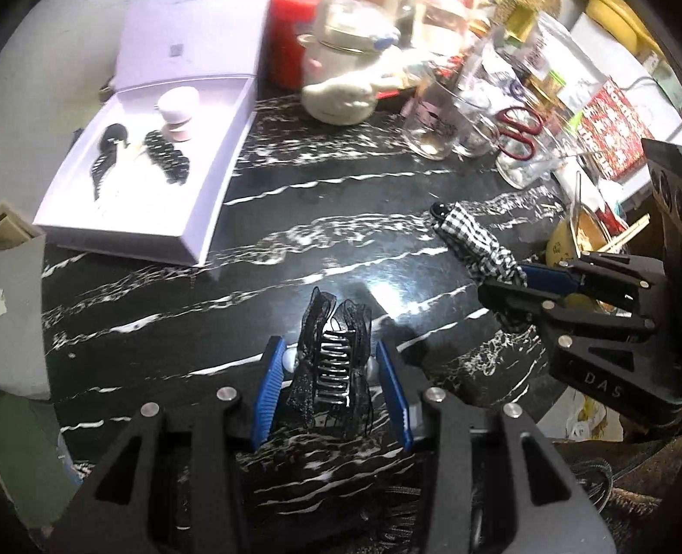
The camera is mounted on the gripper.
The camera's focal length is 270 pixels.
[request] Is distance camera to the pale pink jar located at (178, 110) smaller than 50 cm?
[reply] yes
[request] What's the distance from my viewpoint to the desk located at (296, 220), in centimeters? A rough figure will do. Digits only.
[reply] 25
[request] Note to self: check how much farther the surface at (404, 219) is from the camera than the surface at (190, 382). (Unit: centimeters) A rough figure will do. Digits only.
[reply] 9
[request] Given the white teapot located at (344, 90) and the surface at (501, 119), return the one farther from the camera.
[reply] surface at (501, 119)
[request] Report the depth value at the surface at (508, 228). (Unit: centimeters) A rough figure will do. Digits only.
[reply] 31
[request] Next, the distance between the pale pink jar located at (178, 110) and the desk located at (296, 220). (Unit: centimeters) A rough figure will do. Digits only.
[reply] 20
